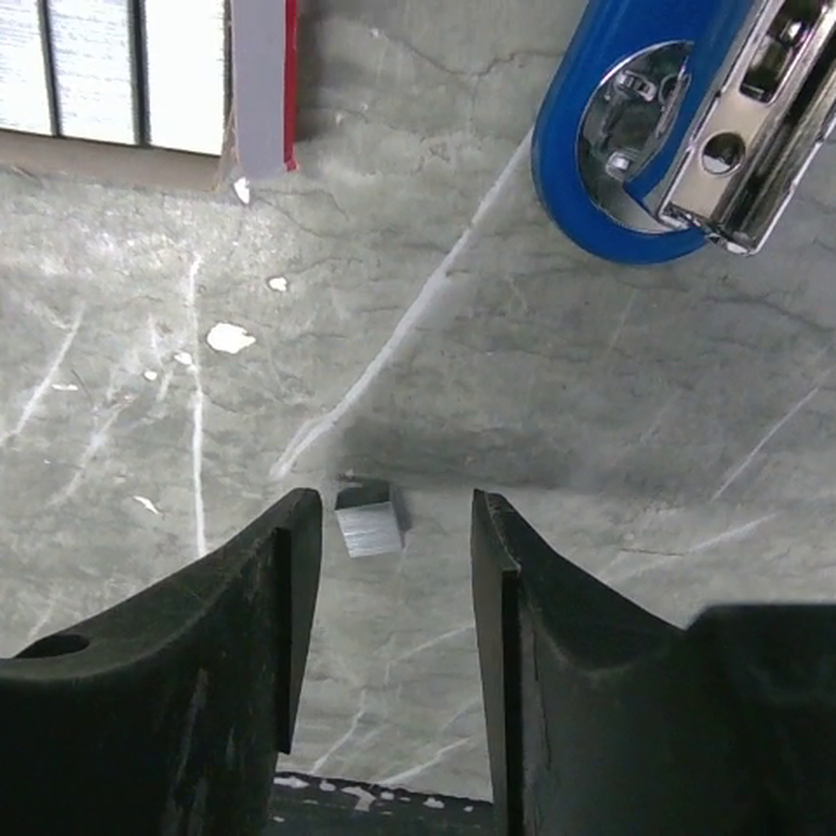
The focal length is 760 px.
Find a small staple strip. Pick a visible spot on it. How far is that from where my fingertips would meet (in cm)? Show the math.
Where the fingertips would meet: pixel (395, 509), depth ≈ 14.9 cm
Small staple strip: pixel (370, 521), depth ≈ 16.1 cm
Forward = object depth - fingertip depth = 16.1 - 14.9 = 1.2 cm
Right of the fingertips ≈ -0.6 cm
Down from the fingertips ≈ 0.4 cm
Total distance = √(forward² + right² + down²) = √(1.2² + (-0.6)² + 0.4²) = 1.4 cm
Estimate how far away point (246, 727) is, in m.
0.095
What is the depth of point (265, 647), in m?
0.107
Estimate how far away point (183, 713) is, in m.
0.069
